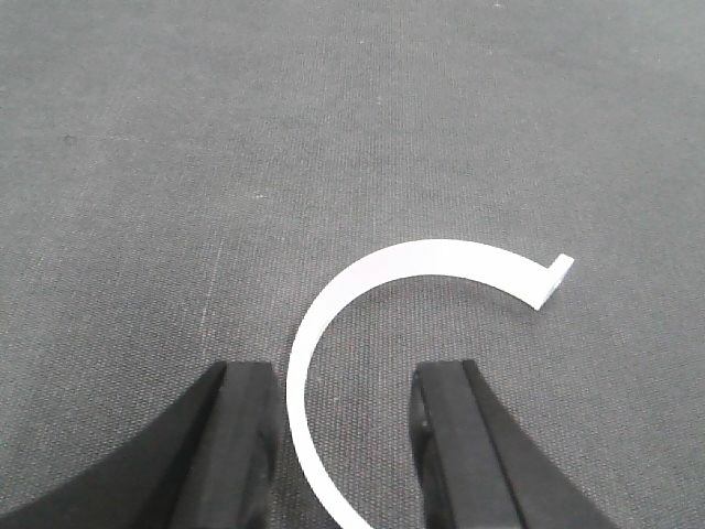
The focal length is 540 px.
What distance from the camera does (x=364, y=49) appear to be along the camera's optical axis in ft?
1.43

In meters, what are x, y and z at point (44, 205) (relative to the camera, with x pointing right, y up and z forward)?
(-0.172, 0.021, 0.318)

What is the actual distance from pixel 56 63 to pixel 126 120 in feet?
0.27

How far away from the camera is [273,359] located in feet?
0.90

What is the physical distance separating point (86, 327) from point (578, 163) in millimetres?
327

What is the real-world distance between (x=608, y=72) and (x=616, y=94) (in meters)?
0.03

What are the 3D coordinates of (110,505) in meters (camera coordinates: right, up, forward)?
(-0.027, -0.032, 0.065)

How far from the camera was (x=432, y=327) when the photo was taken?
0.957ft

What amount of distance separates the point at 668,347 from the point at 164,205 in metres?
0.30

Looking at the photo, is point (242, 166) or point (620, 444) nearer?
point (620, 444)

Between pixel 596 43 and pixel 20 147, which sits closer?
pixel 20 147

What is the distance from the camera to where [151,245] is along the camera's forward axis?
0.31m

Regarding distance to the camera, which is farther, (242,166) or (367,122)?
(367,122)

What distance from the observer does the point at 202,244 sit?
1.021ft

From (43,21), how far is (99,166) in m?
0.17

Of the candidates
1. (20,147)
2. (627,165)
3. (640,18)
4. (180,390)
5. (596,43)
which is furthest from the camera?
(640,18)

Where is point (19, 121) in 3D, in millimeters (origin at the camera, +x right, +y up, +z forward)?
(-209, 79, 357)

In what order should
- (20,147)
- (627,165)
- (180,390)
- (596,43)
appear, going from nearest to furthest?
1. (180,390)
2. (20,147)
3. (627,165)
4. (596,43)

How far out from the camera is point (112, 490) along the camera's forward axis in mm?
68

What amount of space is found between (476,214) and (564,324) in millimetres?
84

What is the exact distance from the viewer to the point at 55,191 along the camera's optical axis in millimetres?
325

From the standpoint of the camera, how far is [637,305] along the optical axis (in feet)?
1.02

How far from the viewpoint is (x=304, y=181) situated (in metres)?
0.35
